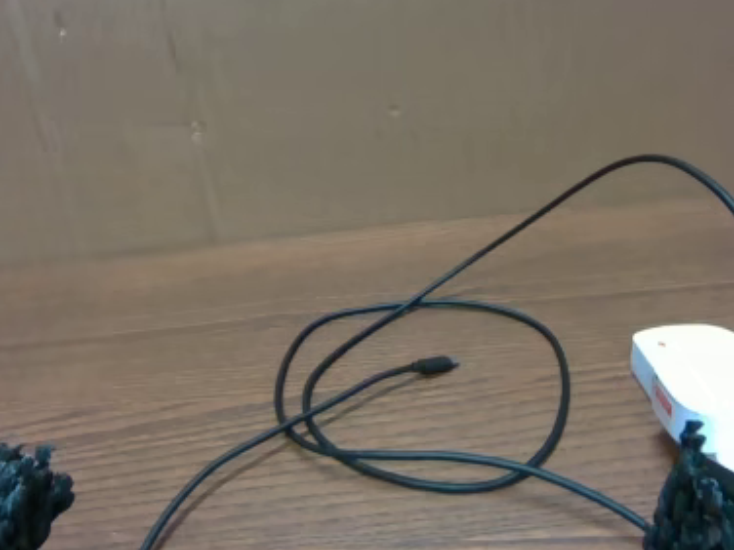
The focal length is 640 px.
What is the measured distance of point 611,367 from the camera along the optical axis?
0.40 metres

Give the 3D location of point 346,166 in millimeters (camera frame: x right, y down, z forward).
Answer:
(-20, -105, 607)

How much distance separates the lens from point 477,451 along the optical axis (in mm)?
350

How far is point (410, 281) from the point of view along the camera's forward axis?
0.53 meters

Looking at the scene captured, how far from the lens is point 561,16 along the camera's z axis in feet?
1.78

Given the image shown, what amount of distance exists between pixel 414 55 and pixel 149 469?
0.40m

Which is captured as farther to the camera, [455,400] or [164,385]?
[164,385]

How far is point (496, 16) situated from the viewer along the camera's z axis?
54.5cm

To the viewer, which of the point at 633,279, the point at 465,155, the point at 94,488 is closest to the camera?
the point at 94,488

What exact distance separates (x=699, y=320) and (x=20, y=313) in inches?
21.67

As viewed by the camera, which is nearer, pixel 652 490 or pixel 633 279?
pixel 652 490

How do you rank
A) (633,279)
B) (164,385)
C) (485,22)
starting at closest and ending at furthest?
1. (164,385)
2. (633,279)
3. (485,22)

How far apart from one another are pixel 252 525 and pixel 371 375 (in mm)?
130

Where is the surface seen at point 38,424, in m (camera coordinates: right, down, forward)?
(-0.218, 0.099, 0.417)

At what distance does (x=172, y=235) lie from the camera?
644 mm

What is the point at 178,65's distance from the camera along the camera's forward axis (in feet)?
1.86

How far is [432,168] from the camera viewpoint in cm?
60.7

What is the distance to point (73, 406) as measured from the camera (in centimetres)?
42.8

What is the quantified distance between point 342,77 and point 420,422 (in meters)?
0.33

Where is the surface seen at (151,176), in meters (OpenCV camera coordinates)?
(-0.212, -0.097, 0.617)

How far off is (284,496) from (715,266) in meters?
0.37

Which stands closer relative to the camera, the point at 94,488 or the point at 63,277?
the point at 94,488

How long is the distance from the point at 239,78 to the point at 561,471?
42.9 centimetres
